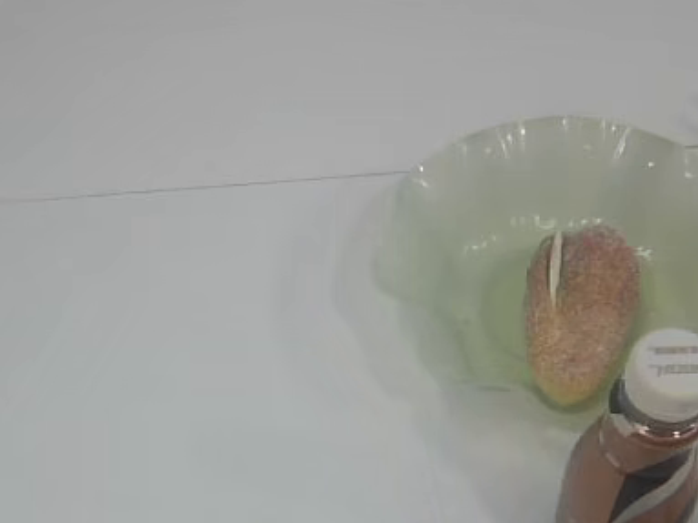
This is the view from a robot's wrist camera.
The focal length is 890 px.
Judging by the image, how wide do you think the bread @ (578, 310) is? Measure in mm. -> 62
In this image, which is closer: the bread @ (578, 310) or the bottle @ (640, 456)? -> bottle
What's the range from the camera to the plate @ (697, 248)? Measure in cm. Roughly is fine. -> 53
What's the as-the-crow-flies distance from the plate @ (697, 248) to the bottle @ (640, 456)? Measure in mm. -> 227
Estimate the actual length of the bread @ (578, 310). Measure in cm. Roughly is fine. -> 10
